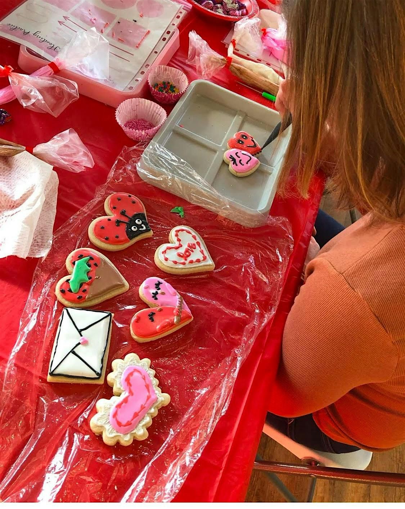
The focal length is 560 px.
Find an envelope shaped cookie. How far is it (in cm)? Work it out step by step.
Location: (81, 346)
Endpoints: (69, 382), (92, 310)
Size in the image = √((92 − 69)² + (382 − 310)²) = 76 px
Physical size ≈ 9.2 cm
Distance from the camera = focal length × physical size ÷ size in the image = 560 × 9.2 ÷ 76 = 67.8 cm
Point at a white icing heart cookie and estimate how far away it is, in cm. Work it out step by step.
Location: (129, 402)
Endpoints: (112, 445), (146, 358)
Size in the image = √((146 − 112)² + (445 − 358)²) = 93 px
Physical size ≈ 10.9 cm
Distance from the camera = focal length × physical size ÷ size in the image = 560 × 10.9 ÷ 93 = 65.6 cm
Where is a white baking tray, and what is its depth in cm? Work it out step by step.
Location: (209, 147)
Endpoints: (178, 102), (267, 216)
Size in the image = √((267 − 178)² + (216 − 102)²) = 145 px
Physical size ≈ 23.3 cm
Distance from the camera = focal length × physical size ÷ size in the image = 560 × 23.3 ÷ 145 = 90.0 cm
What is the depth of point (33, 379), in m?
0.655
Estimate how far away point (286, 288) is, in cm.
81.2
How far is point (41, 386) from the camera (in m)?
0.653
